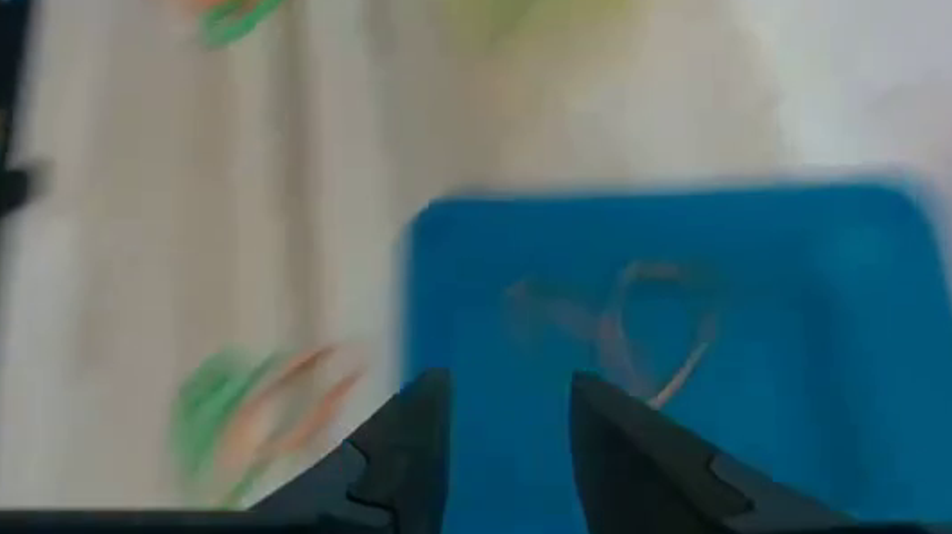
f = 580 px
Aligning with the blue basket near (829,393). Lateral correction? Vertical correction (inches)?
5.6in right, 2.7in down.
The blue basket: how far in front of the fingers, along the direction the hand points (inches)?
About 4.5in.
